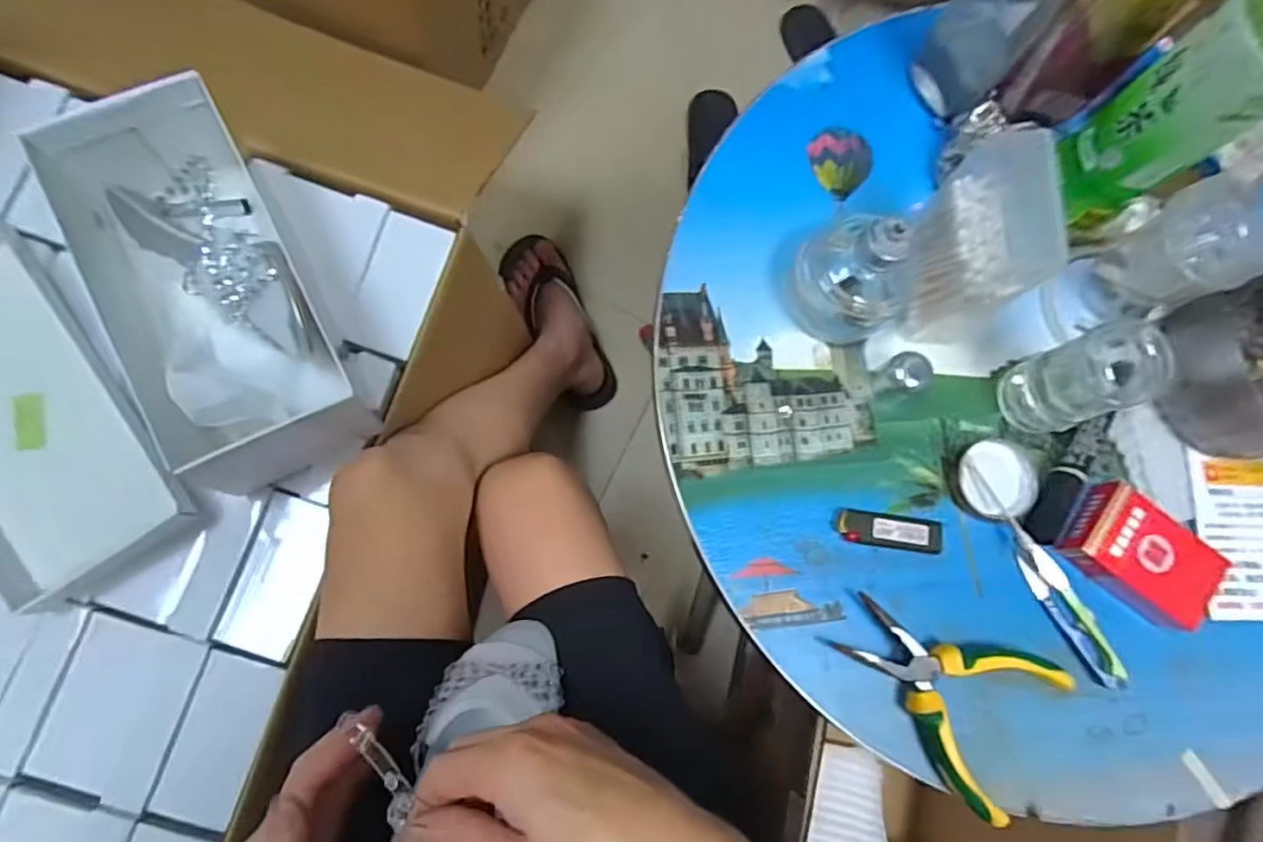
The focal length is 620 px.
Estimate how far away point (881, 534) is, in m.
0.390
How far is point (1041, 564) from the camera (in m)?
0.397
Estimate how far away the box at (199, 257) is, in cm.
51.3
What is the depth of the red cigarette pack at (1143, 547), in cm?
40.1
